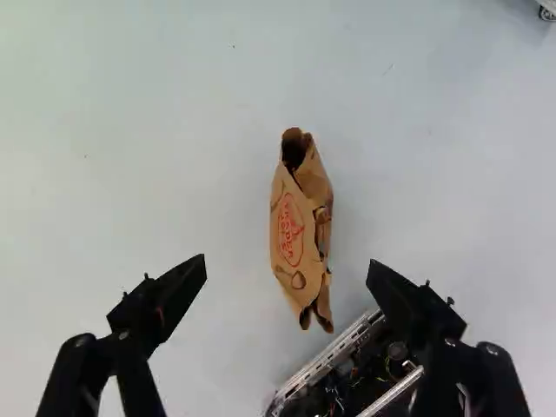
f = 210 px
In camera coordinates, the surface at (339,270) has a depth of 70 cm.
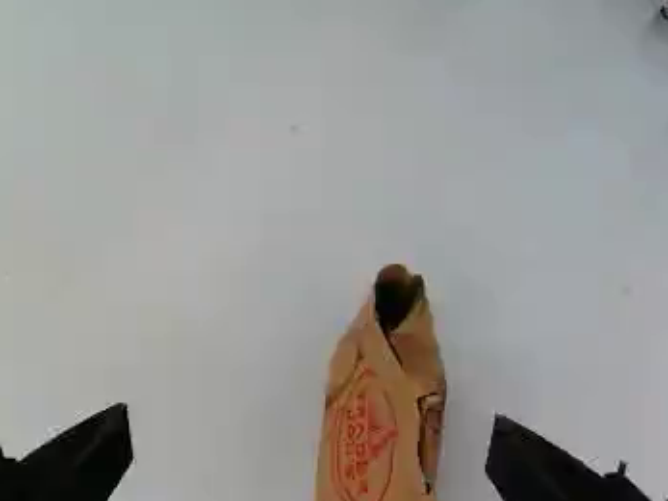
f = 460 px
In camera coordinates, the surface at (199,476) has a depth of 74 cm.
